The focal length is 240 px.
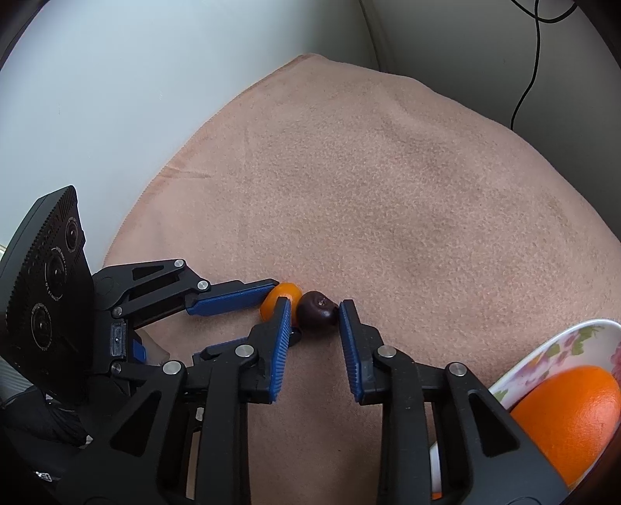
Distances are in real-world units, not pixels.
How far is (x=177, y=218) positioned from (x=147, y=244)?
0.054 meters

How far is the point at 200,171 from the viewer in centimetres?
22.7

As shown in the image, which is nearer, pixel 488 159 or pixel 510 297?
pixel 510 297

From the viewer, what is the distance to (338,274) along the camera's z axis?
13.8 cm

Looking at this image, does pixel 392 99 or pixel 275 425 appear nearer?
pixel 275 425

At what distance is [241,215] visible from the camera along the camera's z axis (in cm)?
18.0

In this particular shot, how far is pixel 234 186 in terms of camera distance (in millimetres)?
197

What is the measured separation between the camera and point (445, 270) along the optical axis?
0.374ft

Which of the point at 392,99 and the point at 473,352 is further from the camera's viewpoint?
the point at 392,99

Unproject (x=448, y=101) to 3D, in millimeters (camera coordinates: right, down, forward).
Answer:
(114, -120, 149)

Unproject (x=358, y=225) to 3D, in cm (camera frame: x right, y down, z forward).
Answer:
(2.8, -1.2, 14.3)

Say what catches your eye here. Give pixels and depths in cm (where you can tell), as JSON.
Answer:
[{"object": "big orange", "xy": [569, 415]}, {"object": "dark cherry", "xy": [318, 313], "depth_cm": 11.8}]

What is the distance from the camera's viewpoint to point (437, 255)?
11.8cm

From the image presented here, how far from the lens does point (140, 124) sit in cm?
19.3

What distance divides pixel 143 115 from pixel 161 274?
0.643 ft

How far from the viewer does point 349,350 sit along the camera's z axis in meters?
0.086

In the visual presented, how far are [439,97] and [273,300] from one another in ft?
0.676

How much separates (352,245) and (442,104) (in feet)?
0.468
